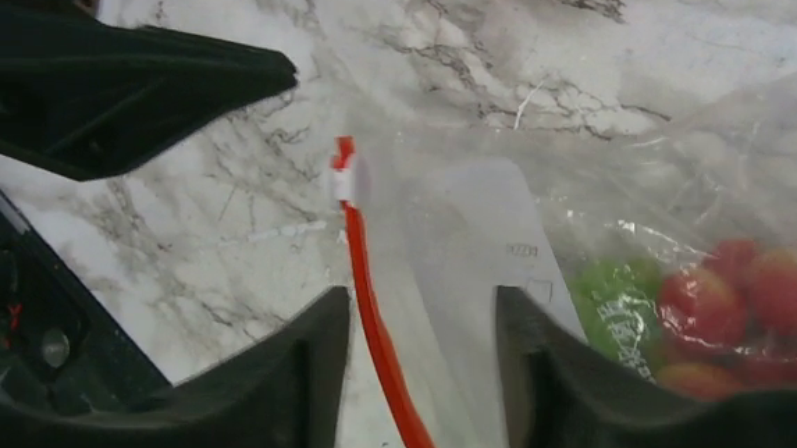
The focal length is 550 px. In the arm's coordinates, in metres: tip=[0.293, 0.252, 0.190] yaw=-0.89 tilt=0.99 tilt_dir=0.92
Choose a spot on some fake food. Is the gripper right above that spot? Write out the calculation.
Fake food: pixel (751, 309)
Spot straight below the gripper: (537, 277)
Gap right in the image: about 0.107 m
Gap up in the image: about -0.016 m
Image right, in the arm's axes = (cos(yaw), sin(yaw)) = (cos(-0.89), sin(-0.89)) = (0.629, -0.777)
Image up, in the arm's axes = (-sin(yaw), cos(yaw)) = (0.777, 0.629)
Move = gap right * image right + gap up * image up = 0.107 * (0.629, -0.777) + (-0.016) * (0.777, 0.629) = (0.055, -0.093) m
Goal = tip + move = (0.293, 0.252) + (0.055, -0.093) = (0.348, 0.159) m
Distance to move = sqrt(0.055^2 + (-0.093)^2) = 0.108 m
Lined up (within 0.02 m)? 0.108 >= 0.02, so no
